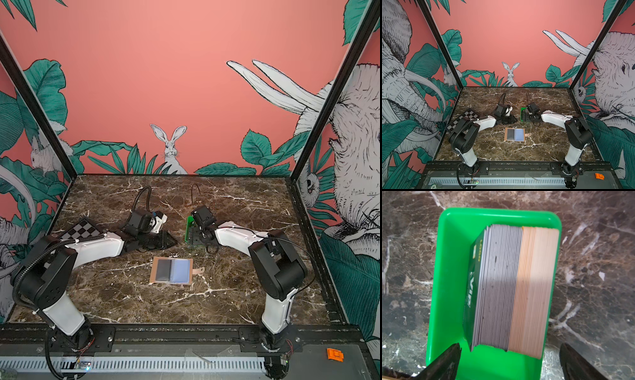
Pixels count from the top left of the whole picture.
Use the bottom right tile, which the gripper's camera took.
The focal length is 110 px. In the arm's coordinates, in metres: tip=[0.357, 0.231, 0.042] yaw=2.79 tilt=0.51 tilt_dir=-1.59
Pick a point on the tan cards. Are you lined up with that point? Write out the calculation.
Tan cards: at (536, 289)
Where the gripper would land: (512, 336)
Error right in the image: about 0.023 m
Error up in the image: about 0.050 m
Image right, in the arm's axes = (cos(yaw), sin(yaw)) = (cos(2.79), sin(2.79)) = (-0.939, 0.344)
Image up, in the arm's axes = (-sin(yaw), cos(yaw)) = (-0.344, -0.939)
Move = error right * image right + error up * image up = 0.023 * (-0.939, 0.344) + 0.050 * (-0.344, -0.939) = (-0.039, -0.039) m
New position = tip + move = (0.357, 0.231) + (-0.039, -0.039) = (0.318, 0.192) m
Distance to move = sqrt((-0.039)^2 + (-0.039)^2) = 0.055 m
Lined up (within 0.02 m)? 0.055 >= 0.02, so no
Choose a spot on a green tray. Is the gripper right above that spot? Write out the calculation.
Green tray: at (450, 273)
Where the gripper would land: (512, 336)
Error right in the image: about -0.051 m
Error up in the image: about 0.064 m
Image right, in the arm's axes = (cos(yaw), sin(yaw)) = (cos(2.79), sin(2.79)) = (-0.939, 0.344)
Image up, in the arm's axes = (-sin(yaw), cos(yaw)) = (-0.344, -0.939)
Move = error right * image right + error up * image up = -0.051 * (-0.939, 0.344) + 0.064 * (-0.344, -0.939) = (0.026, -0.078) m
New position = tip + move = (0.357, 0.231) + (0.026, -0.078) = (0.383, 0.153) m
Distance to move = sqrt(0.026^2 + (-0.078)^2) = 0.082 m
Lined up (within 0.02 m)? 0.082 >= 0.02, so no
